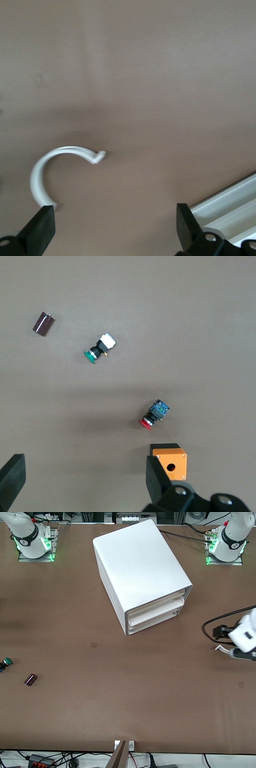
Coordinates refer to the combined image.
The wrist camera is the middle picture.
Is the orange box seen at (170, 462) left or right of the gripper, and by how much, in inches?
Right 7.3 in
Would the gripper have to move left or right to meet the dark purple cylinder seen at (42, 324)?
Left
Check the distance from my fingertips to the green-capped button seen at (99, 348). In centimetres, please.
Roughly 37.2 cm
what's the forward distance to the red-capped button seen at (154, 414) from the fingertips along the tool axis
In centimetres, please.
Roughly 35.7 cm
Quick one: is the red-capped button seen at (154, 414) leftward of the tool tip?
No
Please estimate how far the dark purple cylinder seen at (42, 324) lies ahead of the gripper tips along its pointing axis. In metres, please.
Roughly 0.356 m
